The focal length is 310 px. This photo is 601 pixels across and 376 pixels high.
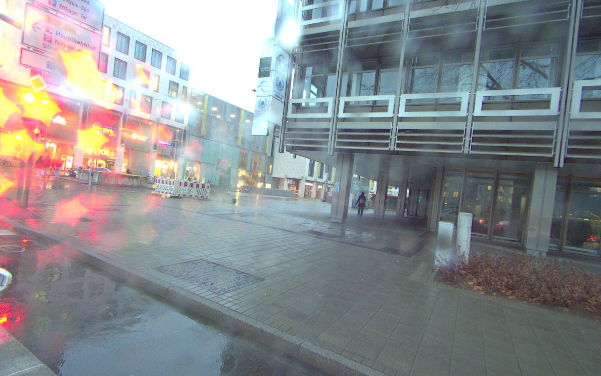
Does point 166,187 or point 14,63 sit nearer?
point 14,63

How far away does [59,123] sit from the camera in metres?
38.5

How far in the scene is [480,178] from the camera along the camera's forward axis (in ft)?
54.0

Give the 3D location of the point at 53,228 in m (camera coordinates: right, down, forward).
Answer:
(-5.46, 0.68, 6.78)

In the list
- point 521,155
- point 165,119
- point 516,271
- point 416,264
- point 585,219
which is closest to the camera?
point 516,271

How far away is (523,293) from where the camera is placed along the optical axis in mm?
5608

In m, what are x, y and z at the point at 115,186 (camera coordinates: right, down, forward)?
(-14.44, -0.70, 23.94)

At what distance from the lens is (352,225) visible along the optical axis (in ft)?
45.8

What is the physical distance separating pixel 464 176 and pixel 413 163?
7.59ft

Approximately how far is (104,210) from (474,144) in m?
12.8

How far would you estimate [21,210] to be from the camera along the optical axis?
899 centimetres

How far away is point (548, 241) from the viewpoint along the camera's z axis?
414 inches

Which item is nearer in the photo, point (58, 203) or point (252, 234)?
point (252, 234)

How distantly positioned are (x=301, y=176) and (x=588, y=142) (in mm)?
66316

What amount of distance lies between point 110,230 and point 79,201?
251 inches

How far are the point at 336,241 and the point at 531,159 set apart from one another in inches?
287

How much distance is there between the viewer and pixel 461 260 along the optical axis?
6377mm

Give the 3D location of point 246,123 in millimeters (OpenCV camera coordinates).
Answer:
(-12678, -15871, 70324)

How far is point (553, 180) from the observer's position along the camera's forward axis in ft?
34.6

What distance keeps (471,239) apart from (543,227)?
5530 millimetres

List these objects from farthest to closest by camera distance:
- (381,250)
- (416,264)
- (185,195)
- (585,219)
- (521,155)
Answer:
(585,219) > (185,195) > (521,155) > (381,250) > (416,264)

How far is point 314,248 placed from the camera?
300 inches

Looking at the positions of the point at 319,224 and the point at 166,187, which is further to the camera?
the point at 166,187
